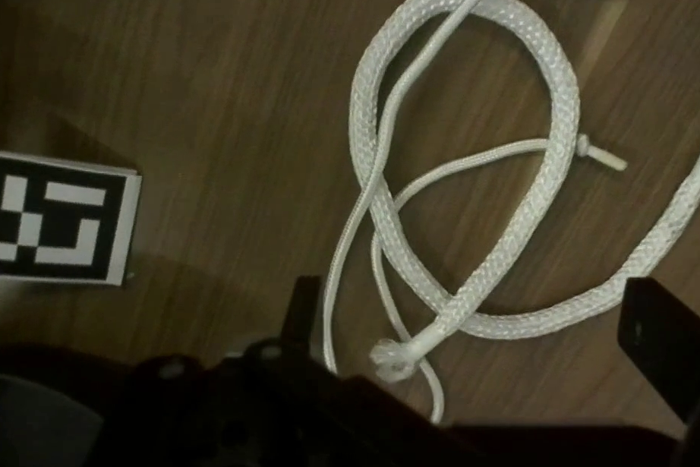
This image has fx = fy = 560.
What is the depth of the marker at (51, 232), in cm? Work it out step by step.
Actual size ≈ 6.5 cm
Edges: (45, 281), (61, 160)
Apparent size = √((61 - 45)² + (281 - 160)²) = 122 px
Distance = focal length · actual size / apparent size = 560 · 6.5 / 122 = 29.8 cm
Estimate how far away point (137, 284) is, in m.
0.31
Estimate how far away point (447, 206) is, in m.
0.31
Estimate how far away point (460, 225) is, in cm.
31.4
